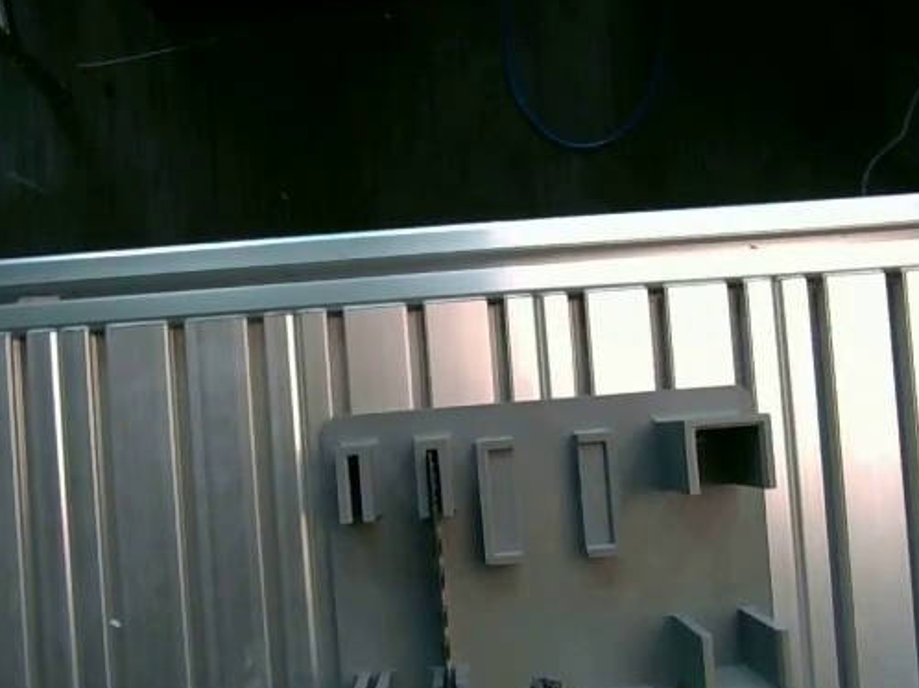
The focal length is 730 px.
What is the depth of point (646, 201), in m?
1.154
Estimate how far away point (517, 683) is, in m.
0.351
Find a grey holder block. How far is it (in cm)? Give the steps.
Location: (742, 443)
Opposite edges: (662, 456), (770, 448)
Size in the image = √((770 − 662)² + (456 − 448)²) = 108 px
Real size ≈ 4.6 cm
Depth = focal length × real size ÷ size in the image = 730 × 4.6 ÷ 108 = 31.1 cm
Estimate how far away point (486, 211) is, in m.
1.149
